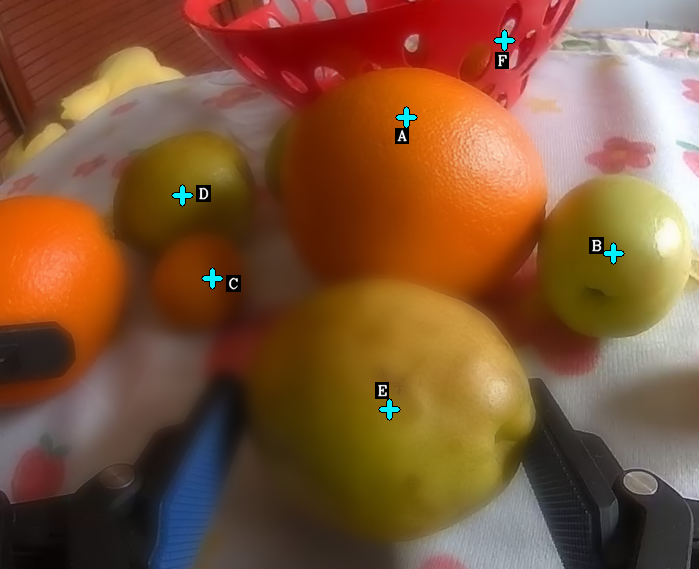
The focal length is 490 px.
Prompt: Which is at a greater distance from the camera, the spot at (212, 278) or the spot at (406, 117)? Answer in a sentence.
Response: The spot at (212, 278) is the more distant one.

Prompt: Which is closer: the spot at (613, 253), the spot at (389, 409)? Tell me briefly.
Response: Closer: the spot at (389, 409)

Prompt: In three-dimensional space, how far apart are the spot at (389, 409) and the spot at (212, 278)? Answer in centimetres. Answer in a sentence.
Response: They're about 10.7 cm apart.

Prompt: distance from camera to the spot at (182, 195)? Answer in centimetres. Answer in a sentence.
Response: The depth is 18.7 cm.

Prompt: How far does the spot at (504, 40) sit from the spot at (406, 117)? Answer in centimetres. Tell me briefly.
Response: 9.5 cm or so.

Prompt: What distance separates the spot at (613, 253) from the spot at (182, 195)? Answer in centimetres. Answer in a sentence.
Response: I'd say 15.6 cm.

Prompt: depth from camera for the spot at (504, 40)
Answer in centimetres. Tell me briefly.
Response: Approximately 18.4 cm.

